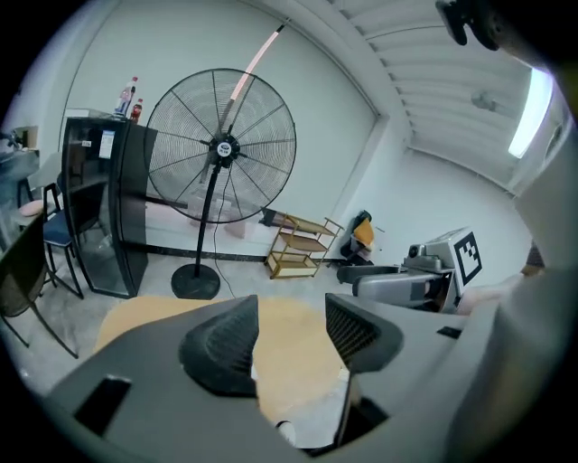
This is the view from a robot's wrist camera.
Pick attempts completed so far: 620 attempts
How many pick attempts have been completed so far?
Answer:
So far, 620 attempts have been completed.
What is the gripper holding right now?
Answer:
Nothing that I can see.
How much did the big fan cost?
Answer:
Can't tell from the photo.
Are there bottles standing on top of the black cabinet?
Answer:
Yes, there are.
Depth of the tall pedestal fan @ (222, 144) from the viewer? (Unit: m) A rough figure will do. Use a full sentence.
Answer:
The scene depth at the tall pedestal fan @ (222, 144) is 0.5 metres.
